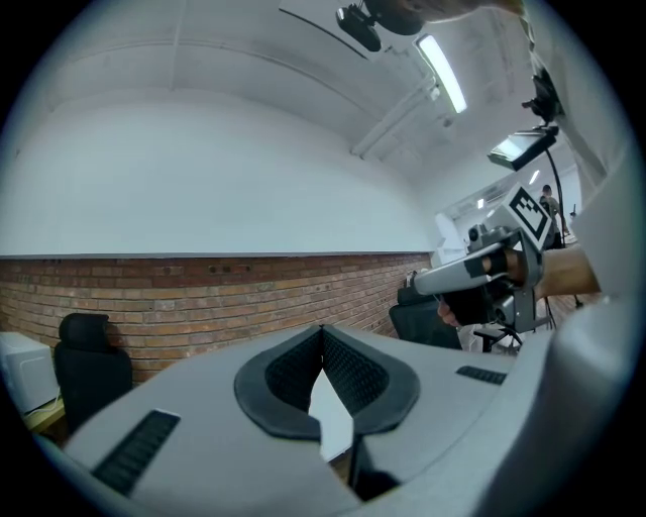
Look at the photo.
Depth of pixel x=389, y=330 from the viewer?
4.2 ft
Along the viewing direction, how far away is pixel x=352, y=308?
3.7 ft
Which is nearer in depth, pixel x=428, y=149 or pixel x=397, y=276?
pixel x=397, y=276
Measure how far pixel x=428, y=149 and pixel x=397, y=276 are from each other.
8.4 ft
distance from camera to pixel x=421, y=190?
8.8 ft
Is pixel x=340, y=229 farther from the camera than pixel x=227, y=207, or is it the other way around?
pixel x=340, y=229
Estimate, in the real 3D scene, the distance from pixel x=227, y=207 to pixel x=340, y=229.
2.5 ft
